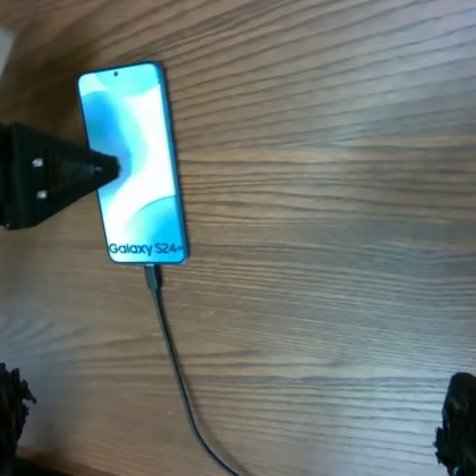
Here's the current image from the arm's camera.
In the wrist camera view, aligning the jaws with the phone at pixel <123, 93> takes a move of 3.5 in to the left and 1.4 in up.
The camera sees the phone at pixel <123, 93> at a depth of 13.0 in.
